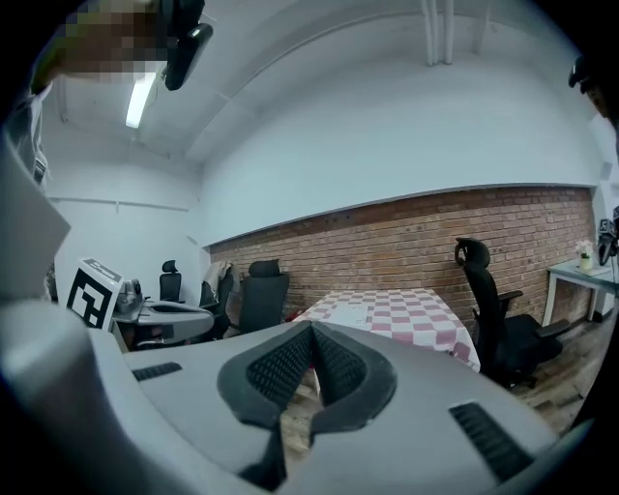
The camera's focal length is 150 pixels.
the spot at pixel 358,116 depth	97.1 cm.
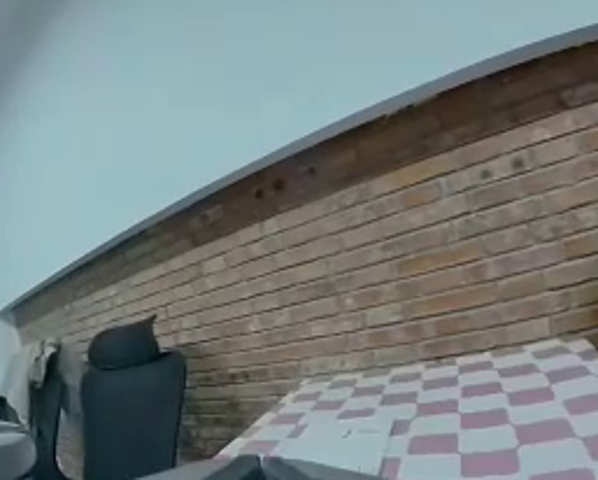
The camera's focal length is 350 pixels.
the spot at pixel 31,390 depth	127.2 cm.
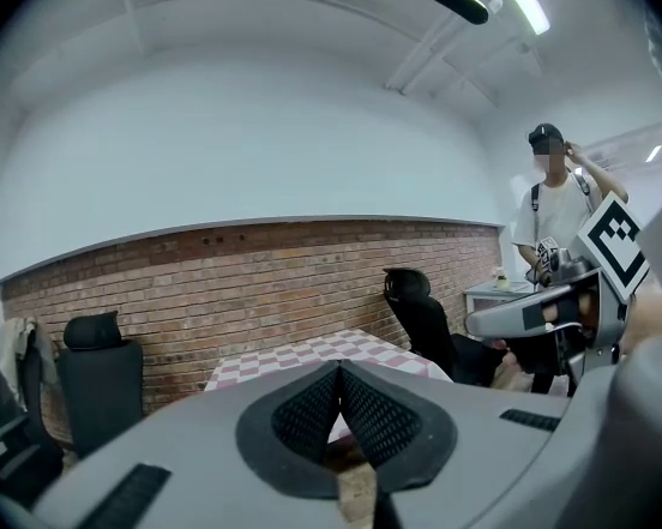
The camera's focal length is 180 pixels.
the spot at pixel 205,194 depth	75.3 cm.
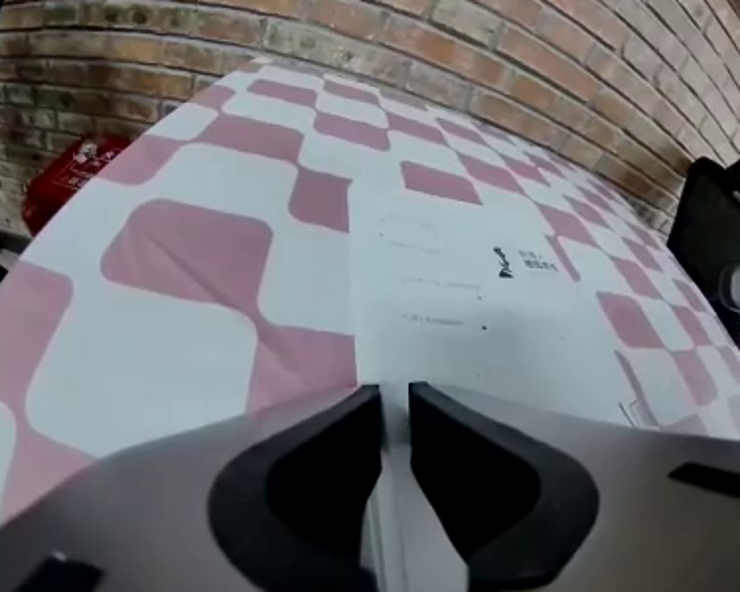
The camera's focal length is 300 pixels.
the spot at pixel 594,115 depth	43.6 cm.
